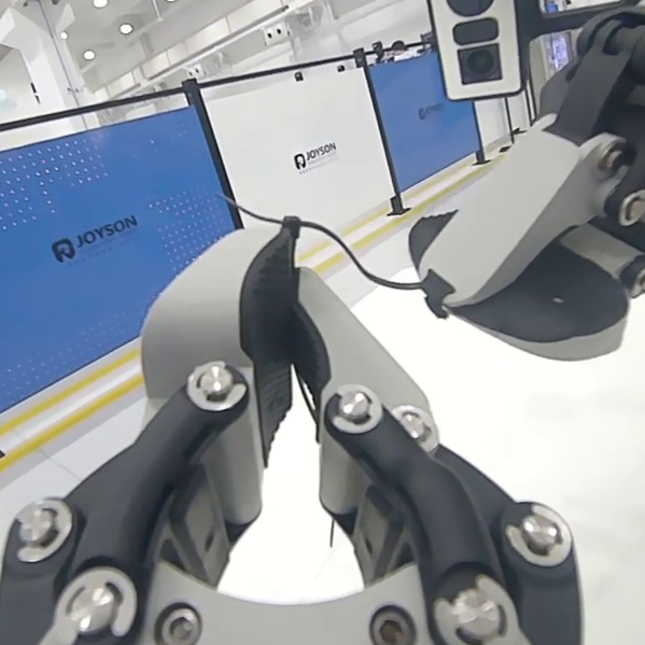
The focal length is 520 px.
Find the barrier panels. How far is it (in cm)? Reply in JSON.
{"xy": [43, 282], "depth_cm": 210.0}
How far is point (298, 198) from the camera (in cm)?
308.7
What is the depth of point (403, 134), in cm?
366.6
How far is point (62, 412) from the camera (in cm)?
208.3
